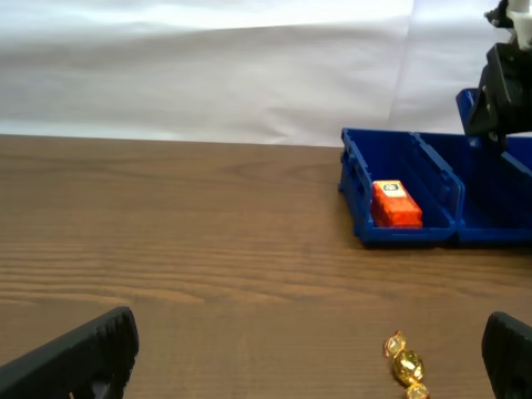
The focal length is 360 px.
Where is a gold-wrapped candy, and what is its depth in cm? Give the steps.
Pixel: (407, 364)
Opposite edges: (394, 373), (421, 361)
Size in the image = √((421 − 394)² + (373 − 361)²) = 30 px
True size ≈ 2.3 cm
Distance from the camera = focal length × true size / size in the image = 360 × 2.3 / 30 = 27.6 cm
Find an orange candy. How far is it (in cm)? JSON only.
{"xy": [395, 208], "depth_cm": 38.9}
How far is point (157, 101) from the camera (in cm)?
57.0
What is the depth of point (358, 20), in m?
0.52
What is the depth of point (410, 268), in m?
0.37
